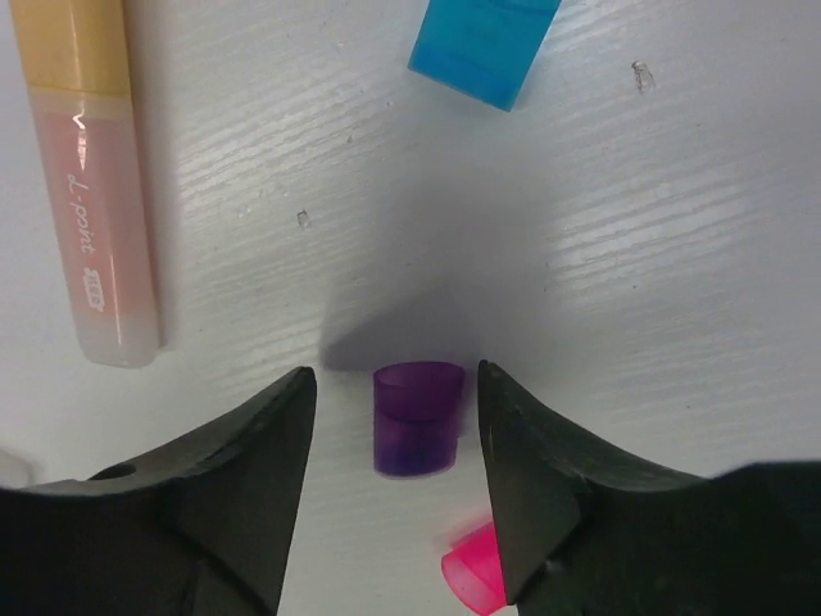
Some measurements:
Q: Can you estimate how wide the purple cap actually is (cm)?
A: Approximately 2.5 cm
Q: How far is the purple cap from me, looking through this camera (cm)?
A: Approximately 13.7 cm
